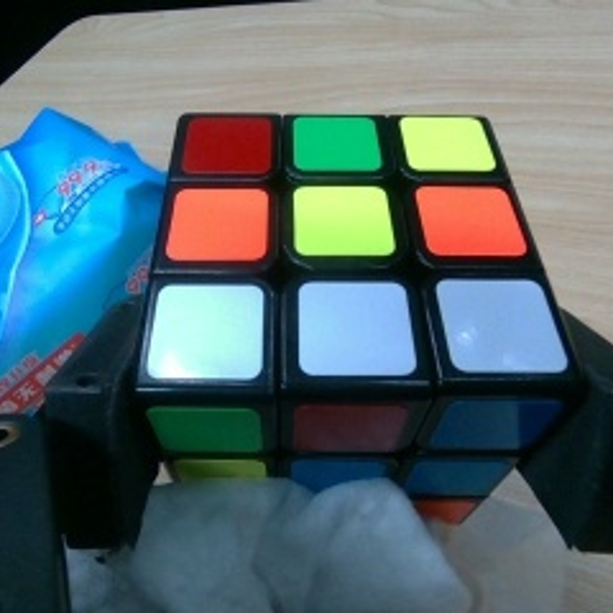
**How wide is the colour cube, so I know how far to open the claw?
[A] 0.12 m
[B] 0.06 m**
B

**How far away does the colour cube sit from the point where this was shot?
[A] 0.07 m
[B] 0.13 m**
A

